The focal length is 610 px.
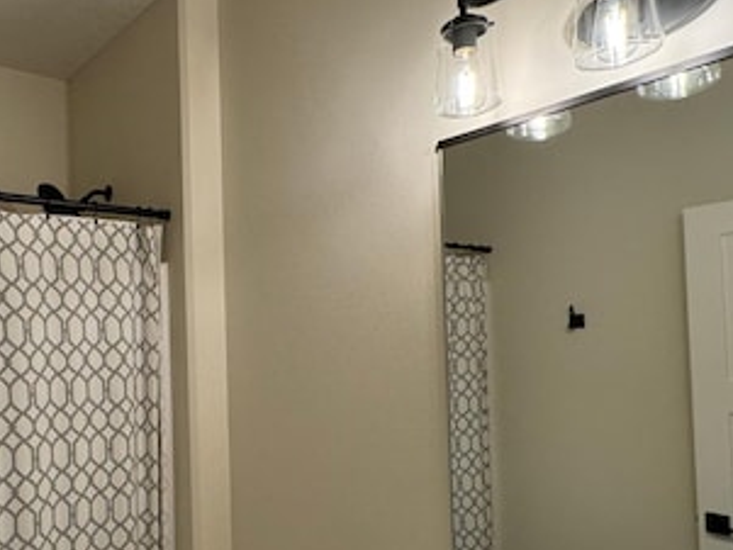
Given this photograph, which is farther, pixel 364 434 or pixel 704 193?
pixel 364 434

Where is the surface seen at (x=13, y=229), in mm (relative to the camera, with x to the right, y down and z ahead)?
(-935, -124, 1444)

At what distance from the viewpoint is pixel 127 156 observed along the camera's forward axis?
1916 mm

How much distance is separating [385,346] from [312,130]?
1.87 feet

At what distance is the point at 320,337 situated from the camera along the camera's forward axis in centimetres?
149

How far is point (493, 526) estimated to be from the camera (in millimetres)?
1218

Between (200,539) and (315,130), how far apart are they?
1162 mm

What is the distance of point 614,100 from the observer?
3.75 ft

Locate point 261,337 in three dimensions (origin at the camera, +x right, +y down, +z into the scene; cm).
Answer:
(-30, 17, 164)

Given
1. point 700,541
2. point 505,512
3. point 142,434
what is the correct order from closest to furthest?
point 700,541
point 505,512
point 142,434

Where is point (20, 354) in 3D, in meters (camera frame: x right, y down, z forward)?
(-0.91, 0.21, 1.42)

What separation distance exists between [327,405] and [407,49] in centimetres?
81

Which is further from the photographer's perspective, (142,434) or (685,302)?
(142,434)

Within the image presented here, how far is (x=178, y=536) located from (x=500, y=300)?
1143mm

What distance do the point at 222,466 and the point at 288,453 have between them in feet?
0.95

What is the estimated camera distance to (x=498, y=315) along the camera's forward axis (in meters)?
1.26

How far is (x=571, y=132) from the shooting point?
3.90 ft

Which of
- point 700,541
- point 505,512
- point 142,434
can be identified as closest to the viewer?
point 700,541

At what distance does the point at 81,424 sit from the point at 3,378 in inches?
10.1

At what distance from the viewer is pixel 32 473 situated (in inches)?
55.2

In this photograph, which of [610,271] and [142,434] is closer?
[610,271]

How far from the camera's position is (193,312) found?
168 centimetres

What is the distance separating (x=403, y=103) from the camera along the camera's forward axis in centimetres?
139
